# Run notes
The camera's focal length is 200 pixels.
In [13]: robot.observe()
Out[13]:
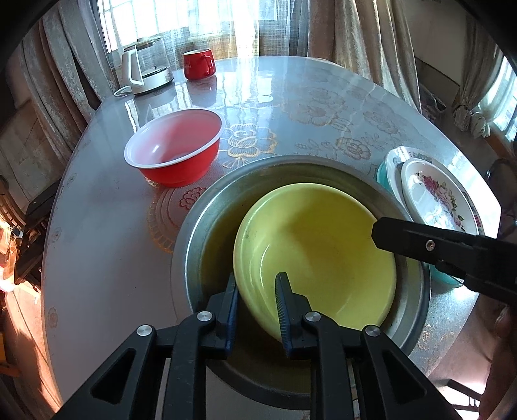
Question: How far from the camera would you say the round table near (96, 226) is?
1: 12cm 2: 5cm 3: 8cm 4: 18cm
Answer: 4

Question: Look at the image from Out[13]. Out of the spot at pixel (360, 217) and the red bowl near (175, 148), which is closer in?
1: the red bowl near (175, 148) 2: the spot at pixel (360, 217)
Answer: 2

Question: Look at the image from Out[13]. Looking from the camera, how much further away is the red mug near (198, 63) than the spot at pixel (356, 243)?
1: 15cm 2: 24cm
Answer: 2

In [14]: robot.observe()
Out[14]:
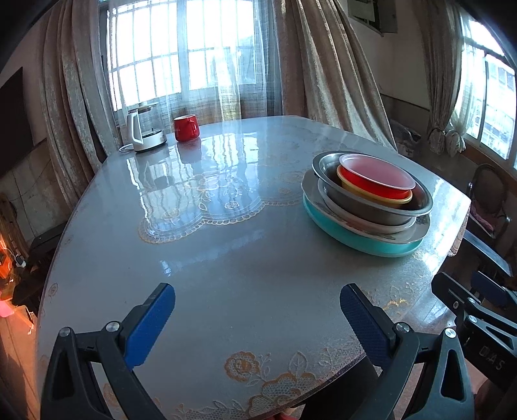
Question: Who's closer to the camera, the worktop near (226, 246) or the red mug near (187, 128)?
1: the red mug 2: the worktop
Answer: 2

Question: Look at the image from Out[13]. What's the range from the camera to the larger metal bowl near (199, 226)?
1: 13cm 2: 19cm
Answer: 1

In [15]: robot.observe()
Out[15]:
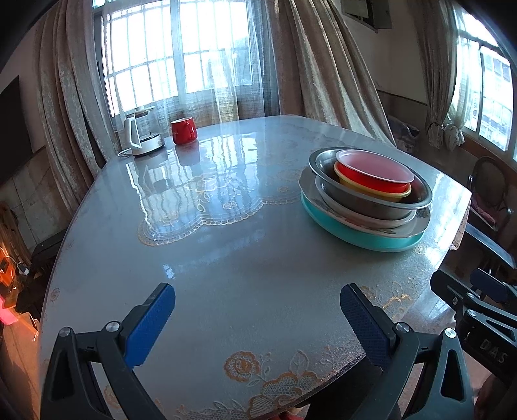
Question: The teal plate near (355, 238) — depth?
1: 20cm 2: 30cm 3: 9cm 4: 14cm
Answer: 1

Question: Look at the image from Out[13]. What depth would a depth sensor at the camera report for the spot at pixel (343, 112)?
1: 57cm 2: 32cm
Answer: 2

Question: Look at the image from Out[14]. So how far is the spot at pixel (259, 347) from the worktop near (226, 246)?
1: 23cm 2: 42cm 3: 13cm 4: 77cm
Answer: 3

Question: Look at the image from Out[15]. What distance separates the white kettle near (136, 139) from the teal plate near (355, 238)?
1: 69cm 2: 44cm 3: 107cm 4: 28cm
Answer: 1

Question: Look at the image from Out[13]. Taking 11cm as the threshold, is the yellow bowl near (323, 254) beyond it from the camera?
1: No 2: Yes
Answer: 2

